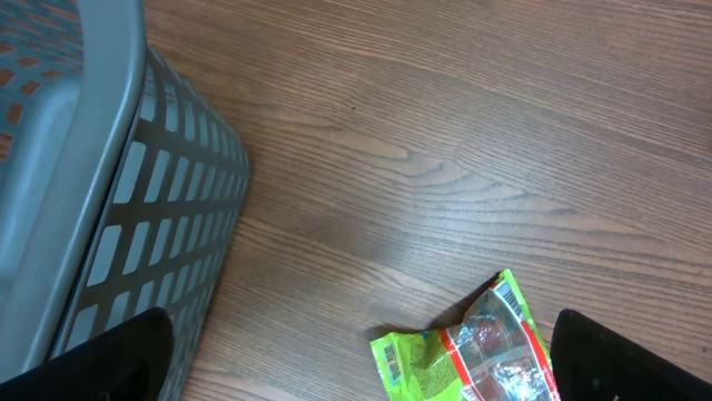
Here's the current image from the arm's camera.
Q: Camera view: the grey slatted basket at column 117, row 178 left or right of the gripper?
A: Pretty sure it's left.
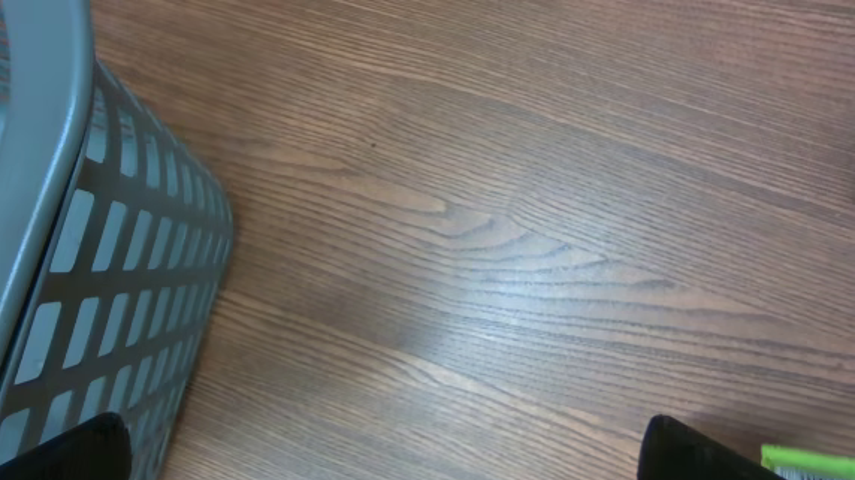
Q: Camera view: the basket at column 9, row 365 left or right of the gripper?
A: Pretty sure it's left.
